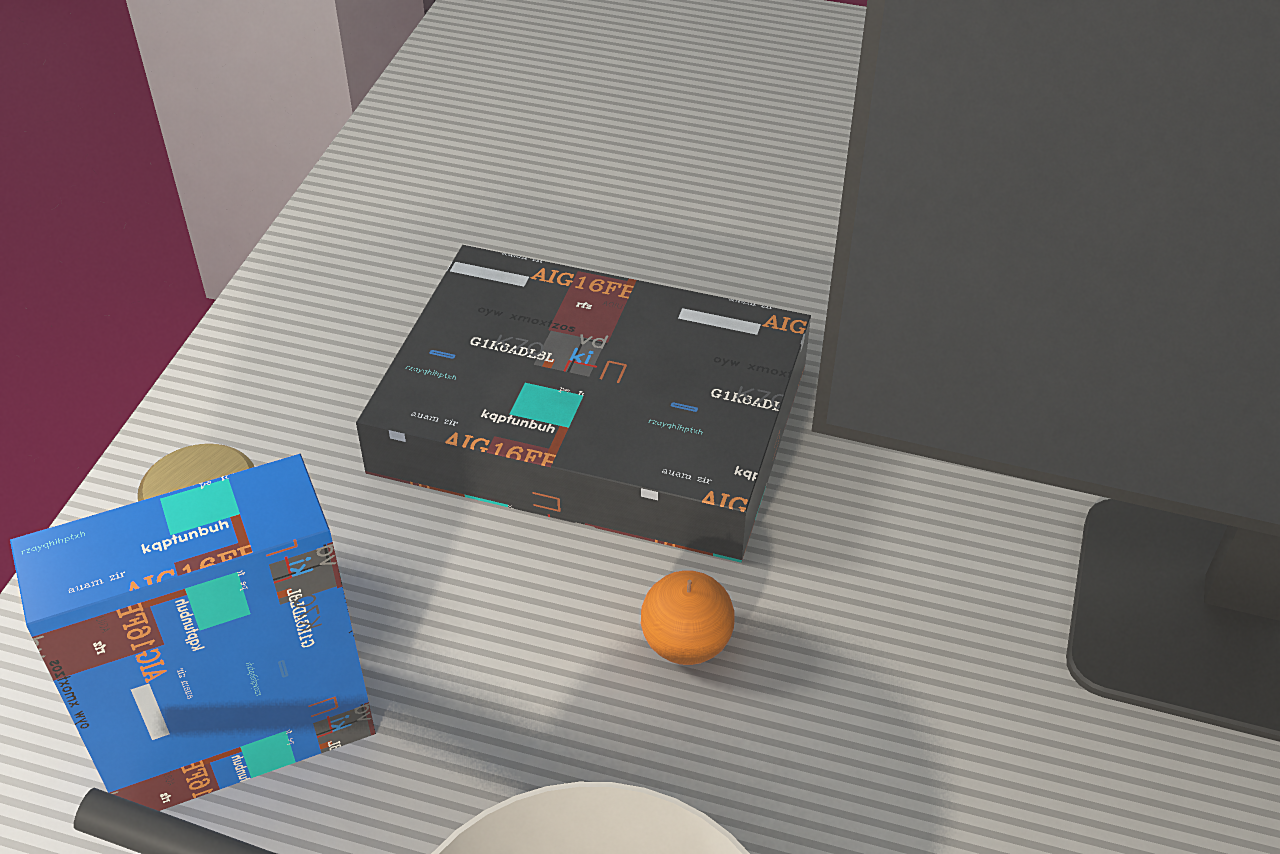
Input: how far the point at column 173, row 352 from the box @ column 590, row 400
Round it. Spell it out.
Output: One hundred thirty-six centimetres
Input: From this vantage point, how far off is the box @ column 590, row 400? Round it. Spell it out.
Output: One hundred seven centimetres
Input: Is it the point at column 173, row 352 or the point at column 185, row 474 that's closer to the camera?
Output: The point at column 185, row 474
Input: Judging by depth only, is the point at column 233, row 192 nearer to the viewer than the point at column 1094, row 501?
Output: No
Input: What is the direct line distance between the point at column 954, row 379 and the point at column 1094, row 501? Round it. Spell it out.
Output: Twenty-three centimetres
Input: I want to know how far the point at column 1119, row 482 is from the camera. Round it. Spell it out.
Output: Ninety-four centimetres
